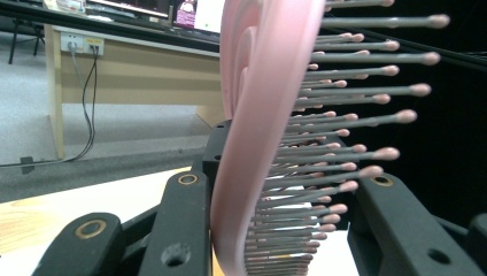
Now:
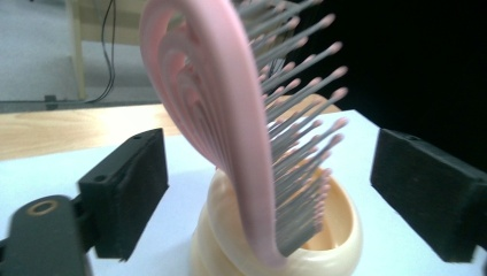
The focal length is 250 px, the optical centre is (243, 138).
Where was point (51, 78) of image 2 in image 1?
[28, 139]
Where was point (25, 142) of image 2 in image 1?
[21, 230]
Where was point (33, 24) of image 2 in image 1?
[11, 86]
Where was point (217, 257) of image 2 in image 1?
out of view
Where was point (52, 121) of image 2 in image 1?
[45, 205]
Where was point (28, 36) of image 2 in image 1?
[5, 98]
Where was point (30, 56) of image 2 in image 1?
[6, 118]
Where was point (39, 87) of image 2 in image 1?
[15, 150]
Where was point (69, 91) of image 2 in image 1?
[47, 151]
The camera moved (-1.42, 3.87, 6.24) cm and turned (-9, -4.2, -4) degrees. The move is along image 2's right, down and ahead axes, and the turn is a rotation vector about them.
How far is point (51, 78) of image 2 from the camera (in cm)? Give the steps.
In image 1: (28, 139)
Lens distortion: small
Corrected for the turn = (28, 139) rotated by (9, 4.2, 4) degrees = (57, 87)
Disparity in y = 87 - 78 = 9 px, too small to triangulate
Depth ≈ 141.4 cm
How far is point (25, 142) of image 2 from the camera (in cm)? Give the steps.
In image 1: (21, 230)
Lens distortion: small
Corrected for the turn = (21, 230) rotated by (9, 4.2, 4) degrees = (55, 170)
Disparity in x = 55 - 25 = 30 px
Pixels from centre = 55 - 243 = -188 px
Depth = (focal length × move right - pixels from centre × move ahead) / disparity = (250 × (-1.42) - (-188) × 6.24) / 30 = (-355 - (-1173.12)) / 30 = 818.12 / 30 = 27.3 cm
